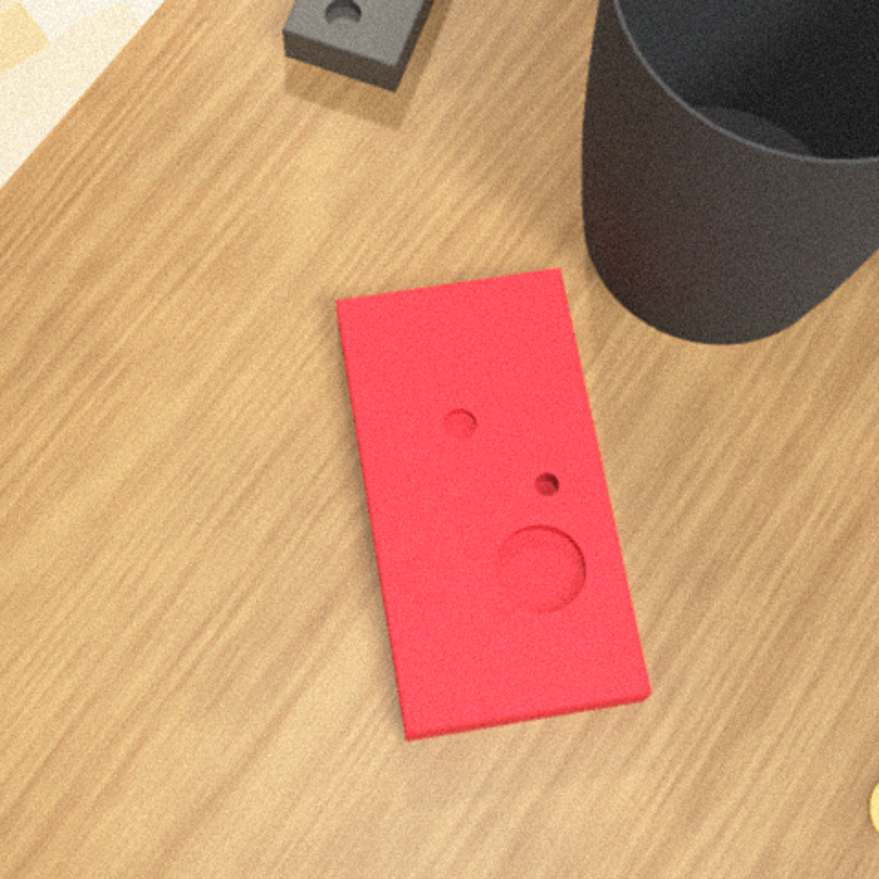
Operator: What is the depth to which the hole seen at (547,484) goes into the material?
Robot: 0.8 centimeters
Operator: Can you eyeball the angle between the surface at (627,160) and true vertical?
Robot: 2°
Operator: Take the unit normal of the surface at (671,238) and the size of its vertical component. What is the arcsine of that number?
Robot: 4°
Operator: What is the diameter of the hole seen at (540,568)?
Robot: 2.6 centimeters
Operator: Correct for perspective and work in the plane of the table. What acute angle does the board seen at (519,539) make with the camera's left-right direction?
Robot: 80°
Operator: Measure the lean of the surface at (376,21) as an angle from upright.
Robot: 90°
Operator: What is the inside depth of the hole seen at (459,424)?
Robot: 0.4 centimeters
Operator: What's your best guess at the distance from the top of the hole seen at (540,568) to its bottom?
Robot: 0.5 centimeters
